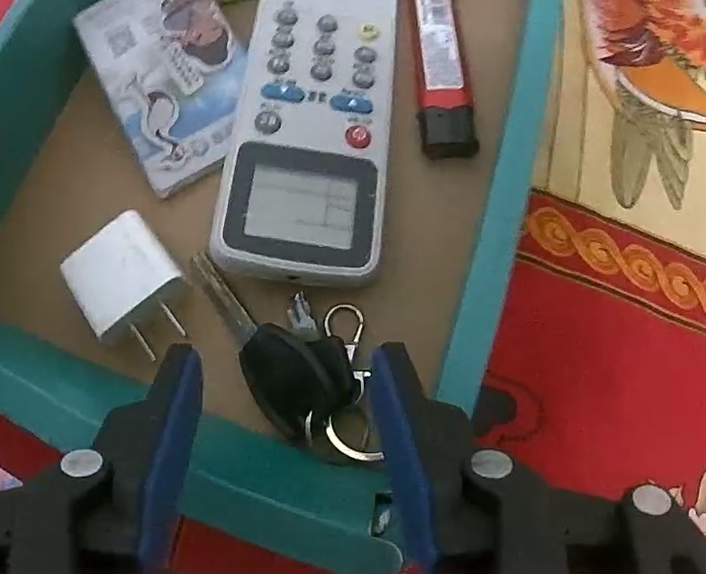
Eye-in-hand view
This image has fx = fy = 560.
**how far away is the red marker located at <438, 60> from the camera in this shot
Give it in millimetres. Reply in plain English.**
Estimated at 186 millimeters.

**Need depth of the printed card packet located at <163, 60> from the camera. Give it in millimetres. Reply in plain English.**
186 millimeters or so.

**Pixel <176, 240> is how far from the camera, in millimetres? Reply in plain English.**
It's about 185 millimeters away.

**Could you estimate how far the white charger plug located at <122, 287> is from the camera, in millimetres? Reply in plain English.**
I'd estimate 162 millimeters.

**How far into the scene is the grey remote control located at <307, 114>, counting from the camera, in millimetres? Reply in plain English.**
Depth: 175 millimeters.

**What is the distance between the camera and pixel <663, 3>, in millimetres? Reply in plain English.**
Close to 207 millimeters.

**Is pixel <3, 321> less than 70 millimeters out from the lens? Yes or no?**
no

